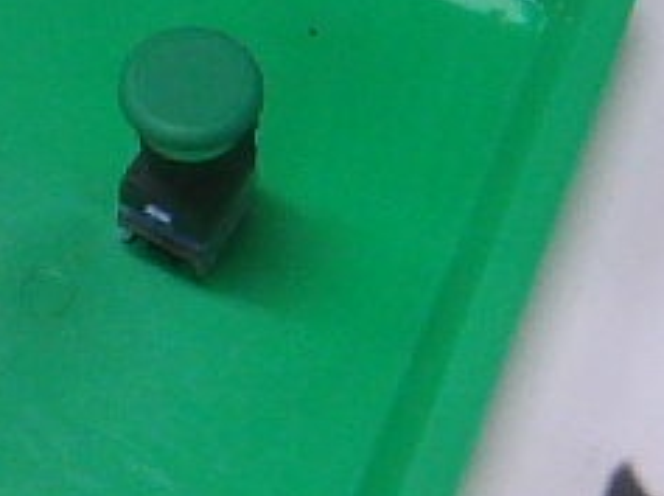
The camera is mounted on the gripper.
1. How much is the width of the green button, in centimetres?
3.6 centimeters
2. Give me the range from the camera to the green button. (in centimetres)
35.1 centimeters
